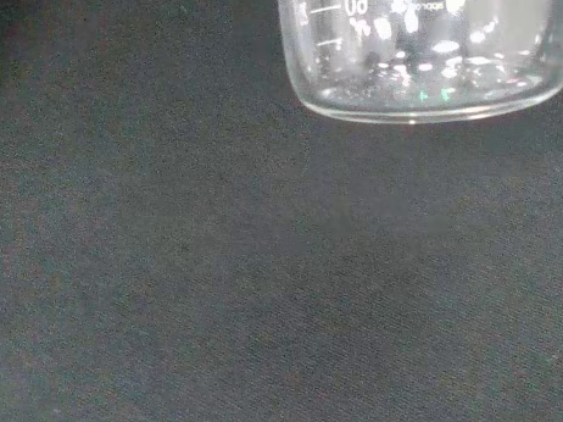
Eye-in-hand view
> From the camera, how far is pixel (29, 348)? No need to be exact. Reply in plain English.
Roughly 199 mm from the viewpoint.
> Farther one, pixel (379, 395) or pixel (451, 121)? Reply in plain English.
It would be pixel (451, 121).
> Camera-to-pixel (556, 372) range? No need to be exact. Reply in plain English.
The depth is 173 mm.
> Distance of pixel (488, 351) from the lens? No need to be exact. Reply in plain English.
178 mm from the camera.
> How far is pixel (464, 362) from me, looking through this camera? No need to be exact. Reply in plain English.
The camera is 178 mm from pixel (464, 362).
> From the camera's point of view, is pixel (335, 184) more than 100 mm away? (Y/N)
Y
